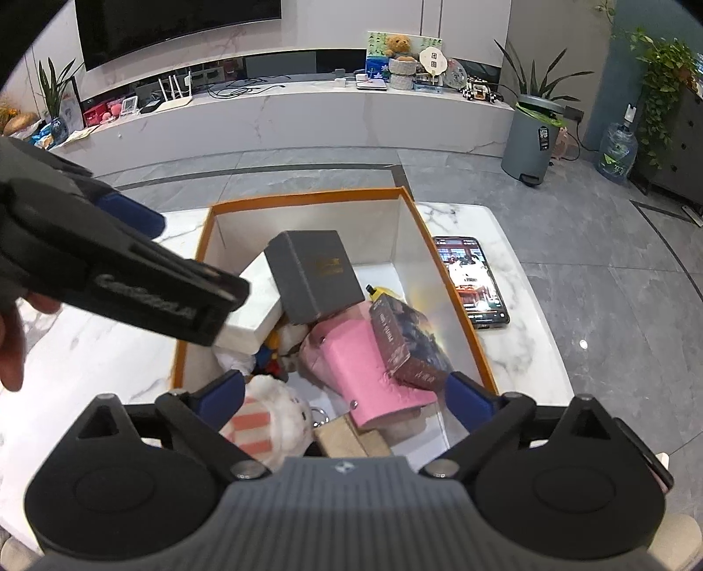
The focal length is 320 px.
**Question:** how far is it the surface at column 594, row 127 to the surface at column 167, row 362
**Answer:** 102.0 inches

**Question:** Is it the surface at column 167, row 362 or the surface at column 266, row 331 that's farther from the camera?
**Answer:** The surface at column 167, row 362

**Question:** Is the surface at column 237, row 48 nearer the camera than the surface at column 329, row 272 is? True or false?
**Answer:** False

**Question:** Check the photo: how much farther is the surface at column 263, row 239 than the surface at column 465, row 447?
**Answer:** 12.3 inches

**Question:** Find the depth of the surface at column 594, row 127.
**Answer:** 61.4 inches

